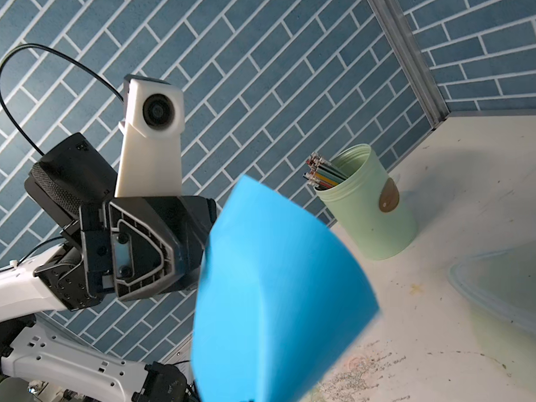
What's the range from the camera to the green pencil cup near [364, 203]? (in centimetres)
46.3 cm
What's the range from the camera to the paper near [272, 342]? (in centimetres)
8.6 cm
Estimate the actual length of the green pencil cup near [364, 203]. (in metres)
0.183 m
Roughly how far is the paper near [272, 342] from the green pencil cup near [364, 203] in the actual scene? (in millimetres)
422 mm
